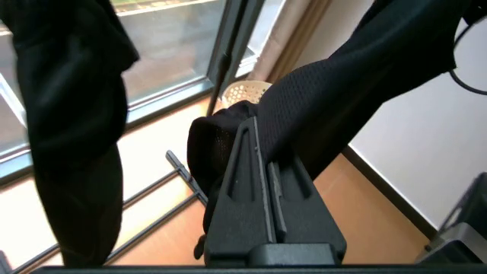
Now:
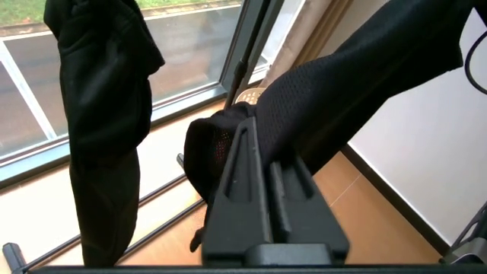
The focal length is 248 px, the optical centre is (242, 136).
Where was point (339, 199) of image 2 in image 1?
[329, 189]
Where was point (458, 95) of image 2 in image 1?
[443, 83]
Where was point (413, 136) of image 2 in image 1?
[400, 125]
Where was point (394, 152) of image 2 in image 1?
[382, 141]
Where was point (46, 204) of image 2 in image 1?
[31, 207]
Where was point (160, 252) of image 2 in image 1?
[153, 251]
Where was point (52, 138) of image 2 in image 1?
hidden
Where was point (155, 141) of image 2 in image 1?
[143, 138]
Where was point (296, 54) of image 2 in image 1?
[283, 46]
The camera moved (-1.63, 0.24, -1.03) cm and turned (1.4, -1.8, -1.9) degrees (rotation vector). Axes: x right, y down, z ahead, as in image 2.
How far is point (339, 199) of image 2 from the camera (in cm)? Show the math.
In image 1: (329, 189)
Lens distortion: small
With the camera's turn undone = (329, 189) rotated by (-1.4, 1.8, 1.9) degrees = (336, 199)
Parallax in x = 336 - 339 = -3 px, too small to triangulate
Estimated depth ≈ 156.6 cm
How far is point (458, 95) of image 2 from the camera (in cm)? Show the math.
In image 1: (443, 83)
Lens distortion: small
With the camera's turn undone = (443, 83) rotated by (-1.4, 1.8, 1.9) degrees = (457, 95)
Parallax in x = 457 - 458 = -1 px, too small to triangulate
Estimated depth ≈ 116.6 cm
